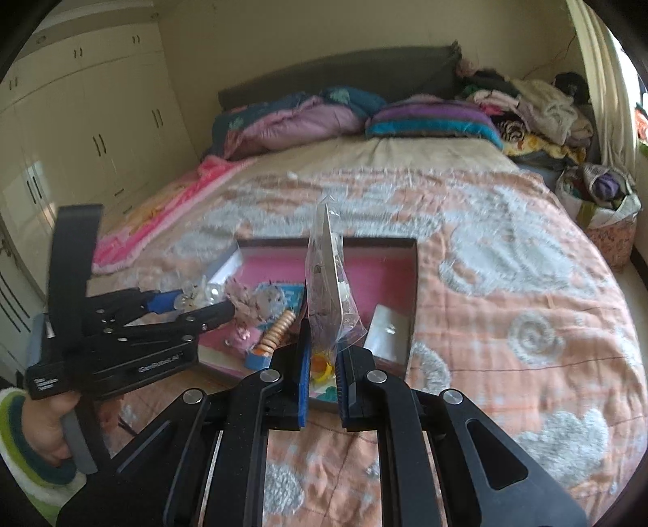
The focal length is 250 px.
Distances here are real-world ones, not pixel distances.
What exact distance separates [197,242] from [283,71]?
1.990m

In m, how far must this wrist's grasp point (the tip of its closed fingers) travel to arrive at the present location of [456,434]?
0.091

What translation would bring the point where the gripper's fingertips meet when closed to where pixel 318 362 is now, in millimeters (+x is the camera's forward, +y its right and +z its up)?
(94, -5, -55)

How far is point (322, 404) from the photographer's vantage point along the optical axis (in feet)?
0.576

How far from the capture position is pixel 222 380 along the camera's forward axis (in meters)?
0.233

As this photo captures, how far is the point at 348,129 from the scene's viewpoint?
1.149 metres

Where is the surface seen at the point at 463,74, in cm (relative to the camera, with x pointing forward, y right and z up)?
(113.5, 99.4, 133.6)

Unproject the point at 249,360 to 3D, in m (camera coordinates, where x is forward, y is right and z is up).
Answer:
(0.205, -0.065, -0.084)

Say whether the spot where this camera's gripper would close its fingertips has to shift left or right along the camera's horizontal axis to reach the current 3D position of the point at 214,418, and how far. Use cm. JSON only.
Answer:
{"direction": "left", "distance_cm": 3.3}

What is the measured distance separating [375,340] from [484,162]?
0.703 meters

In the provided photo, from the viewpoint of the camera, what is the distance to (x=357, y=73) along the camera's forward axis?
1.495 meters

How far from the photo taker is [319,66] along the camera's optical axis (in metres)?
1.548

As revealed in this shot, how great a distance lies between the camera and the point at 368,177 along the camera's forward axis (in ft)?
2.006

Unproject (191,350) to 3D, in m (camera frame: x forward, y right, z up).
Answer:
(0.126, -0.077, -0.050)

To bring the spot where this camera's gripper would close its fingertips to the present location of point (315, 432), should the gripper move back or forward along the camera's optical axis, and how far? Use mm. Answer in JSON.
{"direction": "forward", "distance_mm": 54}

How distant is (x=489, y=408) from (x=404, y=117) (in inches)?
43.57

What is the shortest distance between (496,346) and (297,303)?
237 millimetres

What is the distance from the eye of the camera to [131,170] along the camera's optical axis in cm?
179.1

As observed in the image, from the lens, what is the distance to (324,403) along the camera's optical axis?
0.173 m

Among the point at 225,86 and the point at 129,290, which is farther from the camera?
the point at 225,86

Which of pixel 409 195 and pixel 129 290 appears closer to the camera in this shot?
pixel 129 290

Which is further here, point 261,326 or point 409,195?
point 409,195

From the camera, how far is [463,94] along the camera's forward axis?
115.2 cm

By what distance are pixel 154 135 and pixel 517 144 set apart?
124.29 inches

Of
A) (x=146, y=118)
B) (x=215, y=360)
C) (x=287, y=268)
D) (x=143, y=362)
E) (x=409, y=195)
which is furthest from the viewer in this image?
(x=146, y=118)

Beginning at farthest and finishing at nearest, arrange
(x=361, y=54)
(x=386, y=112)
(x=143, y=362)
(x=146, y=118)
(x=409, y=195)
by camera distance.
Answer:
(x=146, y=118)
(x=361, y=54)
(x=386, y=112)
(x=409, y=195)
(x=143, y=362)

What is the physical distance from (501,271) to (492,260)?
1.03 inches
